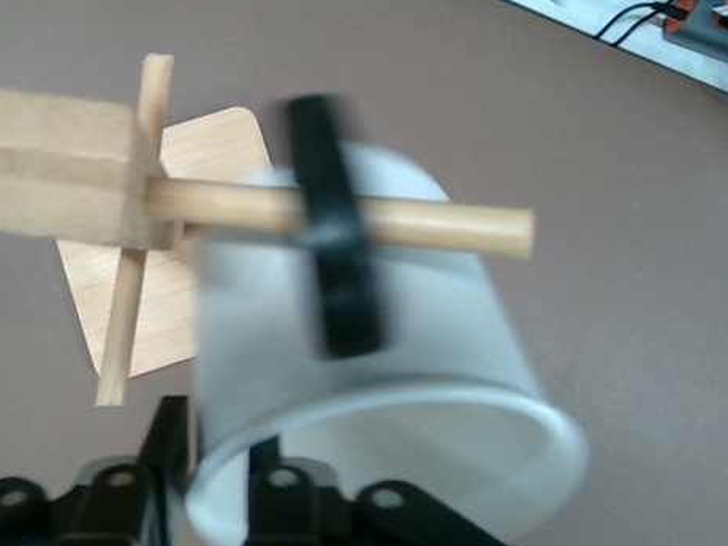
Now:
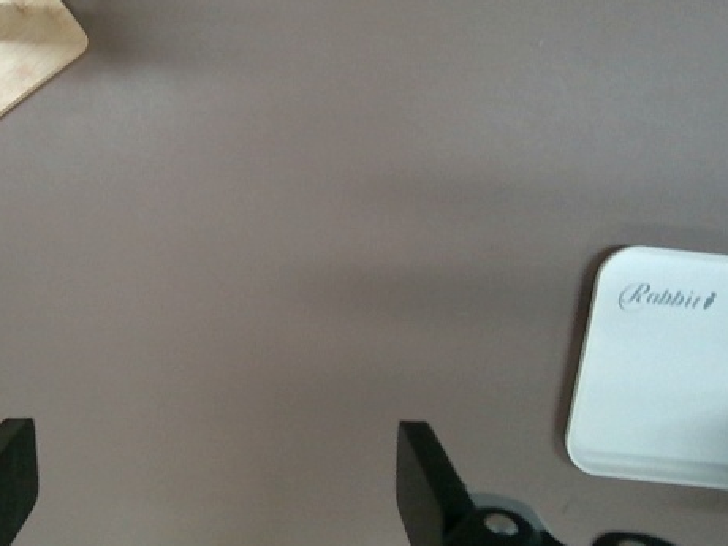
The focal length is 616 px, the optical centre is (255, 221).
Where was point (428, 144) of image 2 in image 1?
out of view
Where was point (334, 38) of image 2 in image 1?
[588, 396]
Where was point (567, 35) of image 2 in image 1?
out of view
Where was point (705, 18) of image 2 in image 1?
out of view
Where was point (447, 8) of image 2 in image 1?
[716, 401]
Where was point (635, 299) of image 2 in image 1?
out of view
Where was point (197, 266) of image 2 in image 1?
out of view
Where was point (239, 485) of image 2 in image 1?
out of view
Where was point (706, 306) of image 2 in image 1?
out of view
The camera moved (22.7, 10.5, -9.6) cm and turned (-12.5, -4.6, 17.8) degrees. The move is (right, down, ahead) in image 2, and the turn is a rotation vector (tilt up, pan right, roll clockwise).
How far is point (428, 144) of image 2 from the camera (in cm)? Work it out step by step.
Match in image 1: out of view, so can't triangulate
Depth ≈ 54.7 cm
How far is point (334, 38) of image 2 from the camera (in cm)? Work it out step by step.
Match in image 1: (588, 396)
Lens distortion: small
Without the rotation = (588, 396) rotated by (12.5, 4.6, -17.8) degrees = (666, 145)
Shift in x = 666 − 334 = 332 px
Pixels from centre = 666 − 255 = 411 px
Depth = (focal length × move right − pixels from centre × move ahead) ÷ shift = (616 × 22.7 − 411 × (-9.6)) ÷ 332 = (13983.2 − (-3945.6)) ÷ 332 = 17928.8 ÷ 332 = 54.0 cm
